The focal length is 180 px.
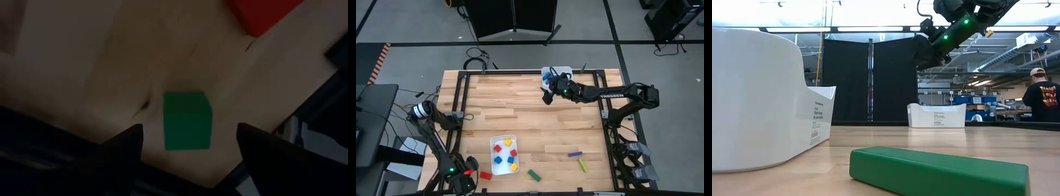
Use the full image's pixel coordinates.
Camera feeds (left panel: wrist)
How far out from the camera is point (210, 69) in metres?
0.122

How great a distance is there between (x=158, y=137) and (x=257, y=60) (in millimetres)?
96

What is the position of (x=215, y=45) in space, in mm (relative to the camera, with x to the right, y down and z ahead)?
(26, -36, 115)

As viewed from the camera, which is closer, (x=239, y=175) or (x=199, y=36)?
(x=199, y=36)

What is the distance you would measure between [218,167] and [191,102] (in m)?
0.086

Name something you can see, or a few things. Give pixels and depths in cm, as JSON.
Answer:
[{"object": "green cube", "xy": [187, 119], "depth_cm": 10.5}]

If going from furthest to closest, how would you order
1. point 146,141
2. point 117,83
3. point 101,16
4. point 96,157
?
point 146,141, point 117,83, point 101,16, point 96,157

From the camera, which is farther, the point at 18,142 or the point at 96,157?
the point at 18,142

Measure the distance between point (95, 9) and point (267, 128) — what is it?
154mm

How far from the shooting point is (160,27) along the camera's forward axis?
0.355ft

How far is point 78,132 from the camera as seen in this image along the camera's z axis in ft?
0.465

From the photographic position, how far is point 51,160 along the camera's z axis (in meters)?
0.132

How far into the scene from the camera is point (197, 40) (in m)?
0.113

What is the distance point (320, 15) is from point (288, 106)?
0.066 meters

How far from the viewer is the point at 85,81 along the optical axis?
122 mm

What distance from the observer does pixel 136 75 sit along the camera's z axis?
12.2 cm

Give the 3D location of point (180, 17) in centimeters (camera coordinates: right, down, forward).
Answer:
(0.3, -5.0, 10.6)

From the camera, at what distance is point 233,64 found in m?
0.121
